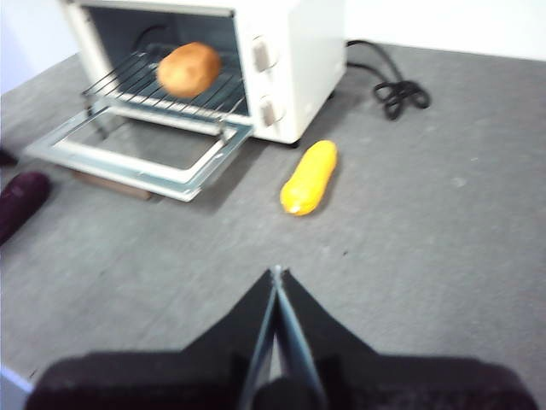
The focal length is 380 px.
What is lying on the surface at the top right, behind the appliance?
A bundled black power cord
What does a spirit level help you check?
Whether a surface is level
Estimate the camera's range to the cream-white oven seen at (303,50). Use inches. Reply in plain English.
It's roughly 18.6 inches from the lens.
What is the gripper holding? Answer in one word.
Nothing
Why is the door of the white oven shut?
The oven door isn't shut; it is hanging open.
The table seen at (444,238) — depth in inches? Reply in plain English.
Roughly 16.8 inches.
Say how far the surface at (2,232) is from the orange-brown potato seen at (188,68). Use inches. Reply in plain English.
12.2 inches
